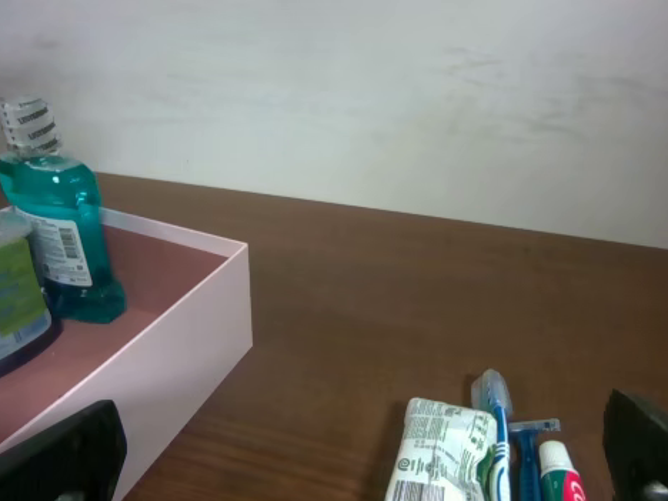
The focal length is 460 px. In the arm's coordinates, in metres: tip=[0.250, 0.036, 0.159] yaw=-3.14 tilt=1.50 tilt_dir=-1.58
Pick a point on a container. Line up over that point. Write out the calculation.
Container: at (179, 343)
Going straight down, the gripper lands: below the image
Gap right in the image: about -0.089 m
Gap up in the image: about 0.141 m
Image right, in the arm's axes = (cos(yaw), sin(yaw)) = (cos(-3.14), sin(-3.14)) = (-1.000, -0.002)
Image up, in the arm's axes = (-sin(yaw), cos(yaw)) = (0.002, -1.000)
Move = gap right * image right + gap up * image up = -0.089 * (-1.000, -0.002) + 0.141 * (0.002, -1.000) = (0.089, -0.141) m
Target = tip + move = (0.250, 0.036) + (0.089, -0.141) = (0.339, -0.105) m
Length of the move = sqrt(0.089^2 + (-0.141)^2) = 0.167 m
Lined up already (within 0.02 m)? 0.167 >= 0.02, so no
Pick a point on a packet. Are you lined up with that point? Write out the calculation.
Packet: at (436, 450)
Going straight down, the gripper lands: below the image
Gap right in the image: about 0.059 m
Gap up in the image: about 0.105 m
Image right, in the arm's axes = (cos(yaw), sin(yaw)) = (cos(-3.14), sin(-3.14)) = (-1.000, -0.002)
Image up, in the arm's axes = (-sin(yaw), cos(yaw)) = (0.002, -1.000)
Move = gap right * image right + gap up * image up = 0.059 * (-1.000, -0.002) + 0.105 * (0.002, -1.000) = (-0.059, -0.105) m
Target = tip + move = (0.250, 0.036) + (-0.059, -0.105) = (0.191, -0.069) m
Length of the move = sqrt((-0.059)^2 + (-0.105)^2) = 0.120 m
Lined up (within 0.02 m)? 0.120 >= 0.02, so no
